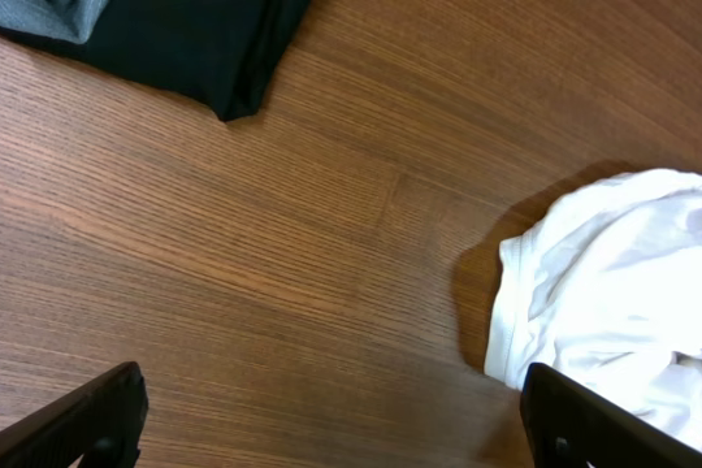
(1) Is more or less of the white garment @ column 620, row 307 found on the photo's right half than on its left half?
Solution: more
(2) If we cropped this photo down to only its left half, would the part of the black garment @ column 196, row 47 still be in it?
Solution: yes
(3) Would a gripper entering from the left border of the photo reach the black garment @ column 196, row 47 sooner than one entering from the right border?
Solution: yes
